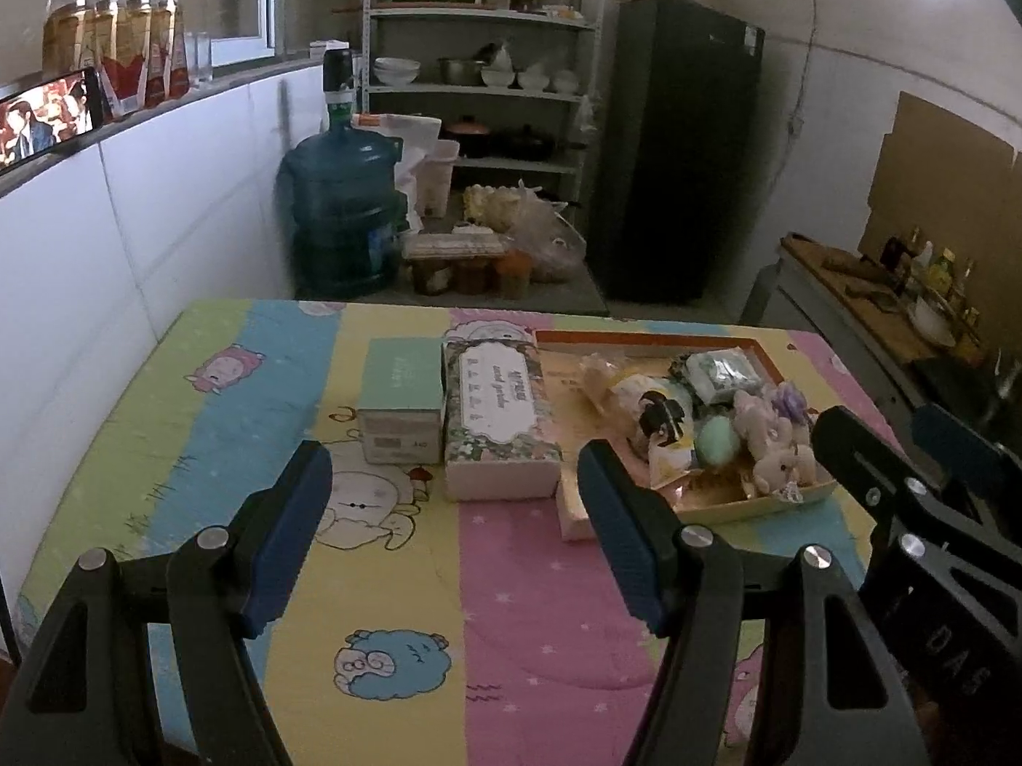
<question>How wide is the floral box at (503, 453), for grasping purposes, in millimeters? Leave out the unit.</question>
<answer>80</answer>
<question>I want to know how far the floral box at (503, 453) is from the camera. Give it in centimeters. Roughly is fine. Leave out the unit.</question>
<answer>30</answer>
